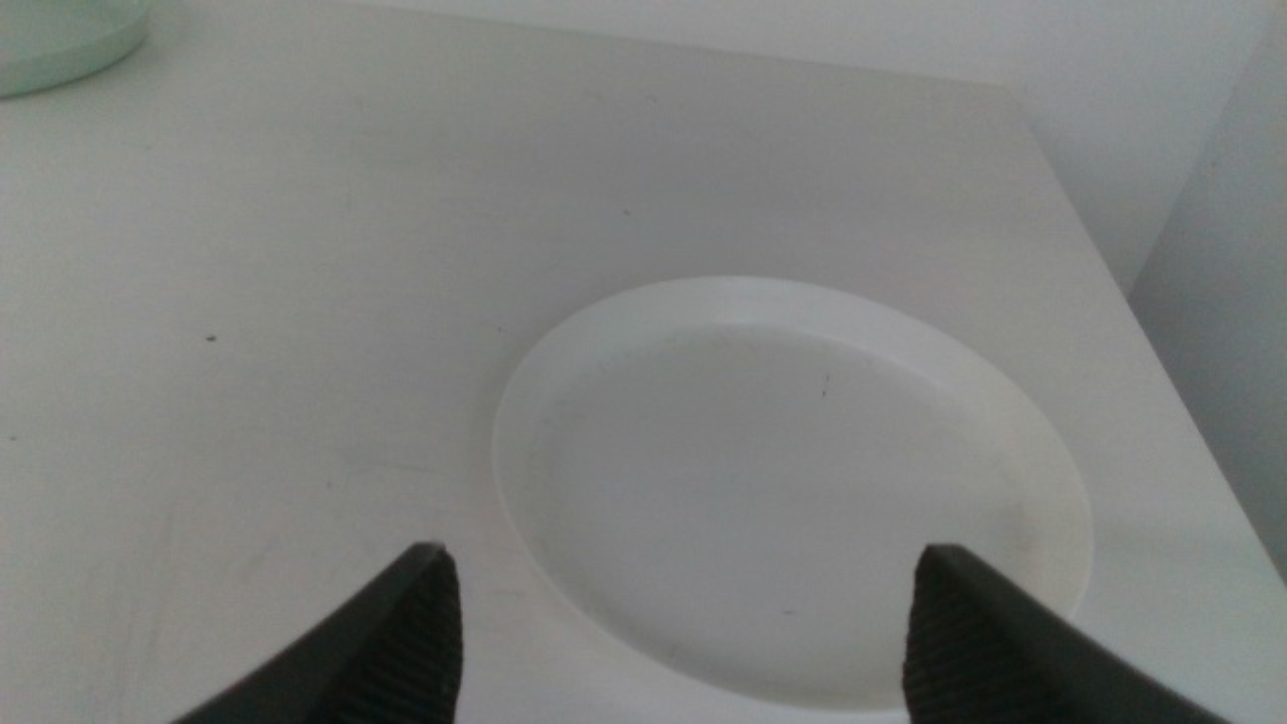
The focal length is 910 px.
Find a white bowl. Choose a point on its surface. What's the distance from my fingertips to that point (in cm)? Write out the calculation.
Where the fingertips would meet: at (694, 602), depth: about 11.9 cm
White bowl: at (795, 495), depth: about 29.9 cm
Ahead = object depth - fingertip depth = 29.9 - 11.9 = 18.0 cm
Right of the fingertips: about 4.3 cm
Down from the fingertips: about 1.3 cm
Straight-line distance = sqrt(ahead^2 + right^2 + down^2) = sqrt(18.0^2 + 4.3^2 + 1.3^2) = 18.6 cm
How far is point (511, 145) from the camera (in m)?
0.474
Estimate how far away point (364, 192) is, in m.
0.424
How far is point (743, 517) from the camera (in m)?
0.290
